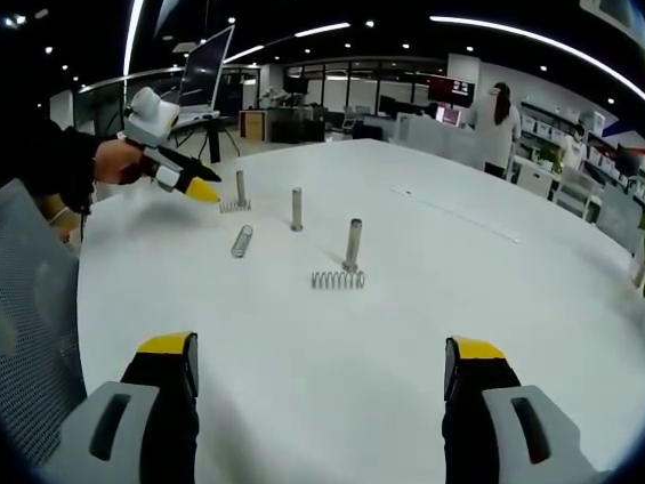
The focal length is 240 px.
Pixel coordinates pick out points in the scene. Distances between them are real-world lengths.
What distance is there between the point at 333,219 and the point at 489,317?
252mm

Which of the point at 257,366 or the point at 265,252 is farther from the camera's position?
the point at 265,252

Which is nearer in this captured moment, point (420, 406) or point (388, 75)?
point (420, 406)

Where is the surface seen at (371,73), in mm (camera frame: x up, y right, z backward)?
(4381, 1315, -5114)

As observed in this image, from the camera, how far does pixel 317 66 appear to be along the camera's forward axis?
540.1 cm

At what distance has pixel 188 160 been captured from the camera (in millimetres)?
316

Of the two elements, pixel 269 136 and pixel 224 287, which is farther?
pixel 269 136

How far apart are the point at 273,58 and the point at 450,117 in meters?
5.309

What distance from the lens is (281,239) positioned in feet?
1.011

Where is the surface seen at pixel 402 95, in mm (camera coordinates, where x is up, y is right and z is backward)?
(3699, 2056, -5082)

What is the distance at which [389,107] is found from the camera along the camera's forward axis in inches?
176.15

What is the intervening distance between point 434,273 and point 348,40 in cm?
654.0

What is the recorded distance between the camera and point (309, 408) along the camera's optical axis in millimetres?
134

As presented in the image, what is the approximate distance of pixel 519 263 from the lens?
0.935 ft

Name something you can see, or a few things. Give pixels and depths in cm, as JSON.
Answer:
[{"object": "monitor", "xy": [206, 64], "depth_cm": 48.0}]

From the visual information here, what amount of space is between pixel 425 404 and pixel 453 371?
0.324 feet

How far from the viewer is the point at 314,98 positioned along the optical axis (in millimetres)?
5857

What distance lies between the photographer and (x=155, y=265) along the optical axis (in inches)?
9.49
